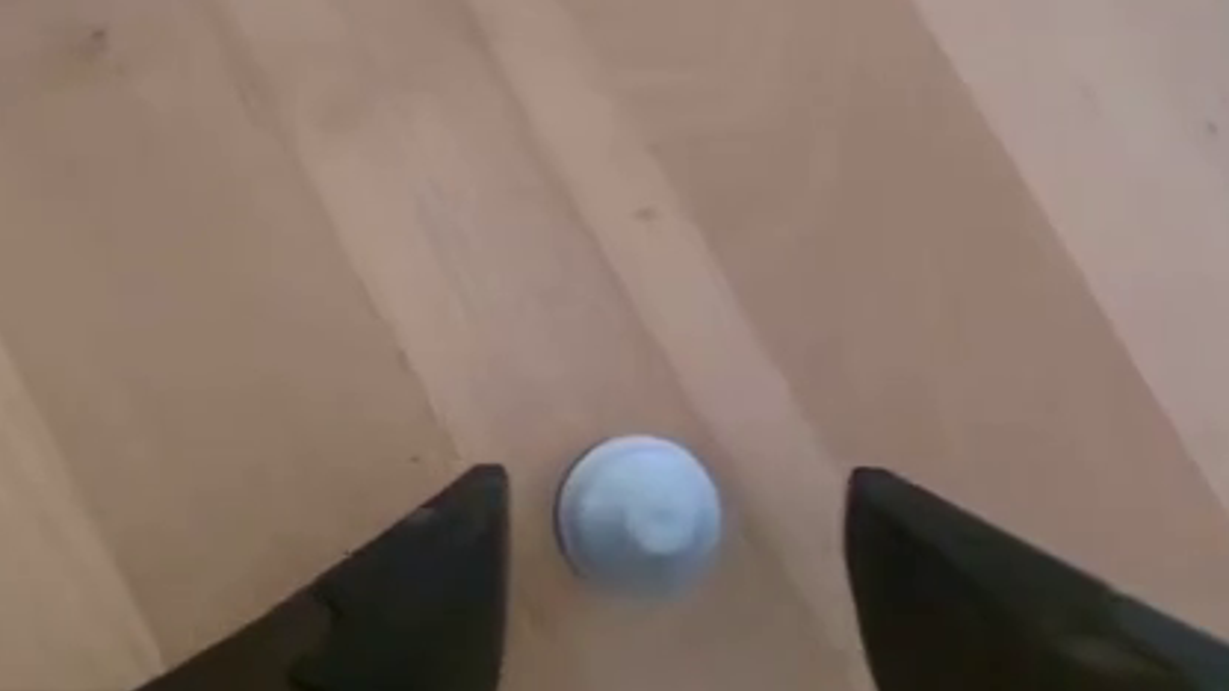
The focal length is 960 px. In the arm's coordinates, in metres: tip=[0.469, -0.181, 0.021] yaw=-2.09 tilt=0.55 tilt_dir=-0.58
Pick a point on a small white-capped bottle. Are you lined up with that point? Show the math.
Small white-capped bottle: at (636, 512)
Spot straight below the gripper: (661, 544)
Gap right in the image ≈ -0.002 m
Gap up in the image ≈ 0.004 m
Image right, in the arm's axes = (cos(yaw), sin(yaw)) = (cos(-2.09), sin(-2.09)) = (-0.496, -0.868)
Image up, in the arm's axes = (-sin(yaw), cos(yaw)) = (0.868, -0.496)
Move = gap right * image right + gap up * image up = -0.002 * (-0.496, -0.868) + 0.004 * (0.868, -0.496) = (0.004, 0.000) m
New position = tip + move = (0.469, -0.181) + (0.004, 0.000) = (0.473, -0.181) m
Distance to move = sqrt(0.004^2 + 0.000^2) = 0.004 m
Lined up (within 0.02 m)? 0.004 < 0.02, so yes
